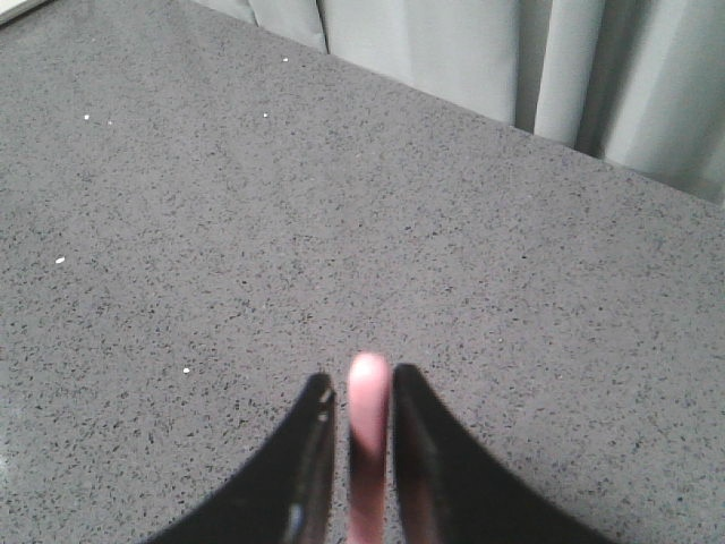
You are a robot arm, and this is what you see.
Range to the spot at pixel (28,396)?
1: 0.51m
2: 0.33m
2
The spot at pixel (361,94) vs the spot at pixel (666,85): how much deeper into the scene is the first?
1: 0.12m
2: 0.09m
3: 0.18m
1
At what distance from the camera does the spot at pixel (244,393) appear?
1: 0.07m
2: 0.32m
3: 0.15m
2
How far is the spot at pixel (121,227) from me, looking through this camera?
1: 0.42m
2: 1.37m
3: 0.92m
4: 0.62m
1
Of the two, the spot at pixel (582,453) and the spot at pixel (537,217), which is closest to the camera?
1: the spot at pixel (537,217)
2: the spot at pixel (582,453)
2
How distant is the spot at pixel (666,85) from the spot at pixel (28,396)?
1: 0.25m
2: 0.14m
3: 0.08m
4: 0.44m
4
Measure the straight-line distance from the spot at pixel (121,227) to the spot at pixel (582,453).
1: 0.10m
2: 0.18m
3: 0.64m
4: 0.34m
4
Between the spot at pixel (361,94) and the spot at pixel (537,217), how far is it?
1: 0.12m
2: 0.20m
2
